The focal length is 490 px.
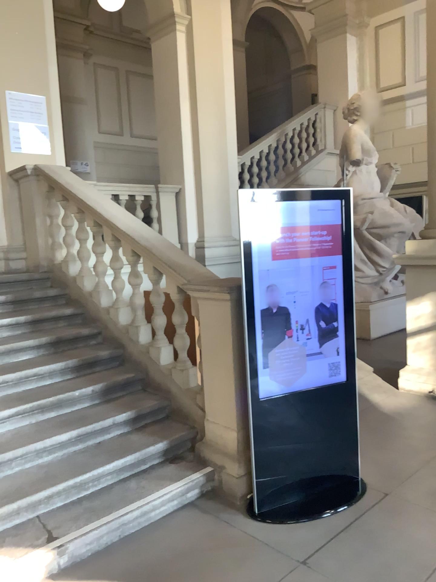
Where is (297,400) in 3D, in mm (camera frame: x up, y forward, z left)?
(-681, 2863, -475)

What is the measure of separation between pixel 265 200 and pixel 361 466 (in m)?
1.88

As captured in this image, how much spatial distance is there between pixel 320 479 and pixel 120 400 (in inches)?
57.9

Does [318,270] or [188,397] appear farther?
[188,397]

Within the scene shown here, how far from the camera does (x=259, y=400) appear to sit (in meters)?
2.73

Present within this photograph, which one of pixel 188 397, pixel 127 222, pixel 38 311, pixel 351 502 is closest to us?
pixel 351 502

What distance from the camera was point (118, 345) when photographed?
4.05 m

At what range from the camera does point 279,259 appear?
9.02 feet

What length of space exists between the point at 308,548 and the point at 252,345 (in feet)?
3.45

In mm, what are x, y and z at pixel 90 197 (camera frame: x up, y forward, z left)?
(743, 4156, 1081)

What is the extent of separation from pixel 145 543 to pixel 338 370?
1464mm

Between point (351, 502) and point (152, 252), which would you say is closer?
point (351, 502)

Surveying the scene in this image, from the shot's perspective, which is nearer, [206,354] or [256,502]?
[256,502]

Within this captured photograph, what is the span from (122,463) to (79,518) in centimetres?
45

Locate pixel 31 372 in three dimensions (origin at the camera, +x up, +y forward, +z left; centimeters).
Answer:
(-63, 348, 133)

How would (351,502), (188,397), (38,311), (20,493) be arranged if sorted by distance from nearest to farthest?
(20,493) < (351,502) < (188,397) < (38,311)

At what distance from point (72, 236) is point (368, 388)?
126 inches

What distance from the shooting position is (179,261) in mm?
3314

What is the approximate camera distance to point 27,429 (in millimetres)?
3006

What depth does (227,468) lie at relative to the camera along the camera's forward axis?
2.95m

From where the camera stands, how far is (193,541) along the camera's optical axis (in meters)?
2.51

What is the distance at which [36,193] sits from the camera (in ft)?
16.2

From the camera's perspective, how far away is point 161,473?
2.99m
